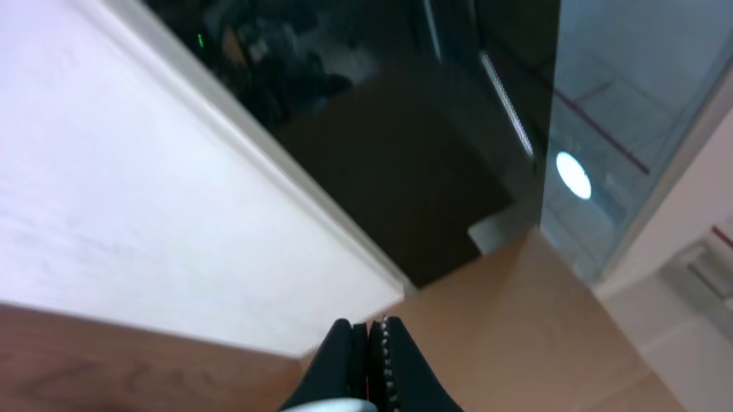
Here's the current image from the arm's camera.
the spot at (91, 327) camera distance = 546 millimetres.
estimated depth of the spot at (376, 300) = 991 millimetres.
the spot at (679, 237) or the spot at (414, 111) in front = The spot at (414, 111).
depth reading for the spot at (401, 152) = 1017 millimetres.
